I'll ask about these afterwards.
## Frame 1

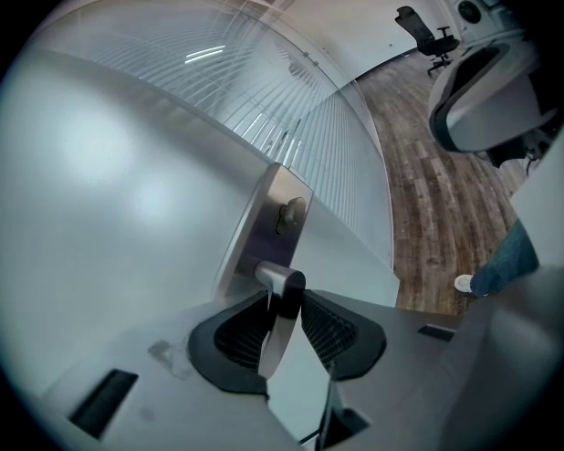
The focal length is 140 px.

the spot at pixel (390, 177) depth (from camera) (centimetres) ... 99.2
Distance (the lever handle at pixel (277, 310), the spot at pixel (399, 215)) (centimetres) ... 114.1
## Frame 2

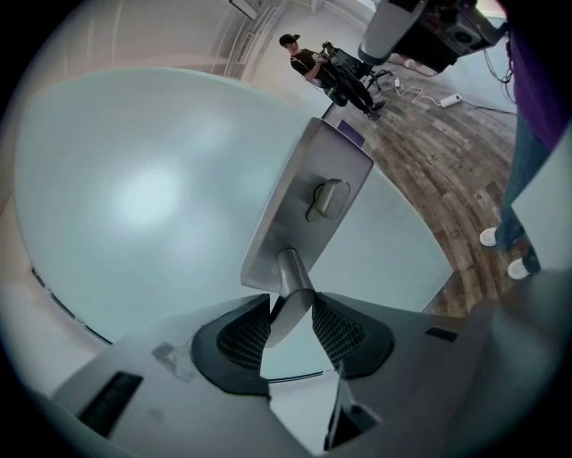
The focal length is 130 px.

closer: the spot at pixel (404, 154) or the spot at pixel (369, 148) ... spot at pixel (404, 154)
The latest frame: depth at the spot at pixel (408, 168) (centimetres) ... 88.7
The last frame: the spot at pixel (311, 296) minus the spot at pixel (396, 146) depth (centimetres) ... -95.1
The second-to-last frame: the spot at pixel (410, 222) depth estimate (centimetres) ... 75.0
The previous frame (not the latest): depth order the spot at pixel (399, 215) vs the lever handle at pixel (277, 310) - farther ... spot at pixel (399, 215)
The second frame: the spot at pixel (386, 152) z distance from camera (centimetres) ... 115.3
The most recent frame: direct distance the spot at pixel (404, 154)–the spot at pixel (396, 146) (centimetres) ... 17.5
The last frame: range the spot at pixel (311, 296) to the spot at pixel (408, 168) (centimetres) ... 141.6
